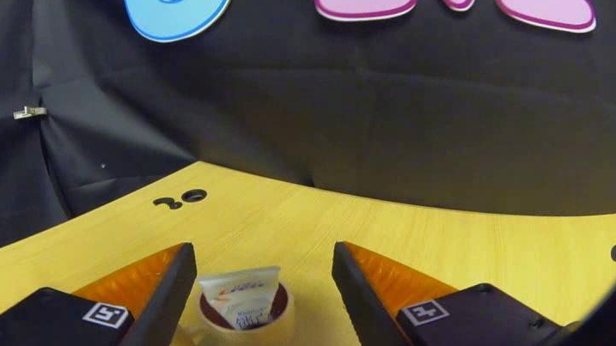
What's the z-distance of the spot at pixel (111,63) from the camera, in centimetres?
46.8 centimetres
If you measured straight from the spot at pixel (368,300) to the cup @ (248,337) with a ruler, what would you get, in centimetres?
12.2 centimetres
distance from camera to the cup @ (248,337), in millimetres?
168 millimetres
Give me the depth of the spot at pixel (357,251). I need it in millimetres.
144 millimetres
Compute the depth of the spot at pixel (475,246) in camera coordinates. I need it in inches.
13.5 inches
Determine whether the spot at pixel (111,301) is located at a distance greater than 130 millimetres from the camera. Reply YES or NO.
NO
